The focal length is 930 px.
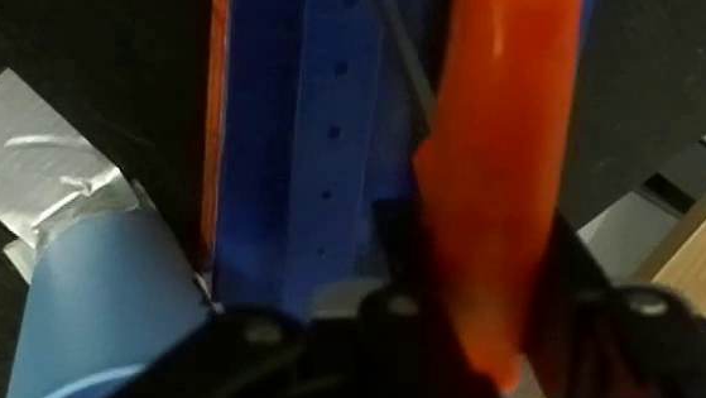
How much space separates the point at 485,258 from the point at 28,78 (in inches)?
9.89

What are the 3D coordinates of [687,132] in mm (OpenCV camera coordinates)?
(152, -30, 430)

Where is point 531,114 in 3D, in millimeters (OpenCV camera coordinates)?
(27, -13, 141)

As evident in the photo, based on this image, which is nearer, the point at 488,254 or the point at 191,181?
the point at 488,254

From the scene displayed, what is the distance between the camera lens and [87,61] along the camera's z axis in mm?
350

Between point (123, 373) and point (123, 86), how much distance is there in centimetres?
15.2

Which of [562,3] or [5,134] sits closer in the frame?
[562,3]

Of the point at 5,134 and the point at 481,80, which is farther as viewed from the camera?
the point at 5,134

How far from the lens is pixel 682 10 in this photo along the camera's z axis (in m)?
0.40

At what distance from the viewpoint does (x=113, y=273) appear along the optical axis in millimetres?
308

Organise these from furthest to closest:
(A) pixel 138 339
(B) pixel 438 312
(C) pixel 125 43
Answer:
(C) pixel 125 43
(A) pixel 138 339
(B) pixel 438 312

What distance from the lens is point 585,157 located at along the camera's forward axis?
0.42m

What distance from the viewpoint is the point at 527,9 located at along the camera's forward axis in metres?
0.14

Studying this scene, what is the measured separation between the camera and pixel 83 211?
37.4cm

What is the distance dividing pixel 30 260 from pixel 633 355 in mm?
312

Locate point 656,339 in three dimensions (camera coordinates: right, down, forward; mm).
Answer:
(39, 18, 119)

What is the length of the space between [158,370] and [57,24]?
0.26m

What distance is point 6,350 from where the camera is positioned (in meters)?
0.40

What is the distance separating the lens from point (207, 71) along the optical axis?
365 millimetres

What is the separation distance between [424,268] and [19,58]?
0.820ft

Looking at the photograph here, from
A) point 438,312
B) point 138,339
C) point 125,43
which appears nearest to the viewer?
point 438,312

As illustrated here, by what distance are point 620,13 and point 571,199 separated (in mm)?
87

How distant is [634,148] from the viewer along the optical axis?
1.406ft
